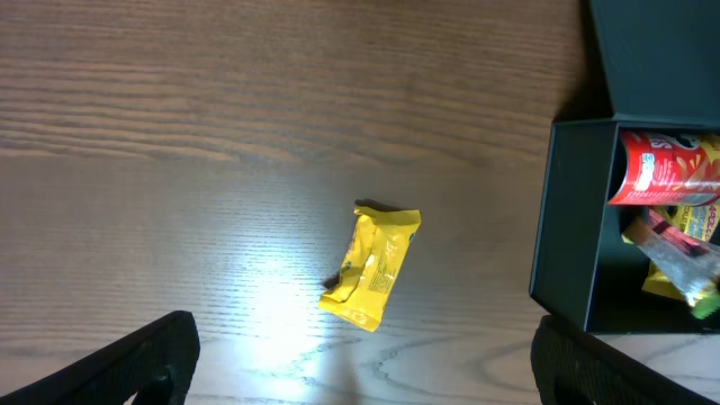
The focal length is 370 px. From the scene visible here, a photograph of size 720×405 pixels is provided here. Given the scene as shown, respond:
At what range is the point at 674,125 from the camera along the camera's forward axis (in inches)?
11.25

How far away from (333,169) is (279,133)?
0.194 ft

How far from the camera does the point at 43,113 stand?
315mm

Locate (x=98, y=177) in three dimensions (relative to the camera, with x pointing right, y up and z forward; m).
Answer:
(-0.240, 0.024, 0.328)

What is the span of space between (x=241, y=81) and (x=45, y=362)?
13.22 inches

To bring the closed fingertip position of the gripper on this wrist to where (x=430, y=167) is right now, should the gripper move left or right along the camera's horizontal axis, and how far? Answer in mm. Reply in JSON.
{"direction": "right", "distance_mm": 66}

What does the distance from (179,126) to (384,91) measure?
18.8 centimetres

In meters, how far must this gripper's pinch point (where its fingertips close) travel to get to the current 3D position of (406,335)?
0.311

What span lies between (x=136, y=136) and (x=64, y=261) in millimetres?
139

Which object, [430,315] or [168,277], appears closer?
[168,277]

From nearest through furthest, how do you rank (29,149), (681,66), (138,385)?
(138,385) → (681,66) → (29,149)

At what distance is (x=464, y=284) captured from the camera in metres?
0.378

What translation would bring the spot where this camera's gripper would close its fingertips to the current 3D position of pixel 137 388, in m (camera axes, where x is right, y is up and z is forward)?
(-0.044, -0.004, -0.023)

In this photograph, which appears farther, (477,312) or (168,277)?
(477,312)

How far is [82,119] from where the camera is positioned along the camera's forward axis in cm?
31.9

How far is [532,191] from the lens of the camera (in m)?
0.367

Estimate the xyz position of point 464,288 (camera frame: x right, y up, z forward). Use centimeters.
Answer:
(10.5, -8.9, 37.9)

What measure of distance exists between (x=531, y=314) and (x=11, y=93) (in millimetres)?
533

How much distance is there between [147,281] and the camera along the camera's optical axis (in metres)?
0.350

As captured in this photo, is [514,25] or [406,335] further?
[406,335]

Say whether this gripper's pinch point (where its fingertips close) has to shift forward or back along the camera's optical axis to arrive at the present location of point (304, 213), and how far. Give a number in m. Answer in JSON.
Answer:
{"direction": "forward", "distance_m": 0.255}

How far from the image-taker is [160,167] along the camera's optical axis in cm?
33.2

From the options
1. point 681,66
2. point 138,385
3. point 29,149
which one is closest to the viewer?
point 138,385

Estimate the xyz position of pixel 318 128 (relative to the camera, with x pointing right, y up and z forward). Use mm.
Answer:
(-41, 69, 337)

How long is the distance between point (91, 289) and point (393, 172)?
310 millimetres

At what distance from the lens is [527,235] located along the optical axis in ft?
1.229

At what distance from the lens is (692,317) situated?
0.344 metres
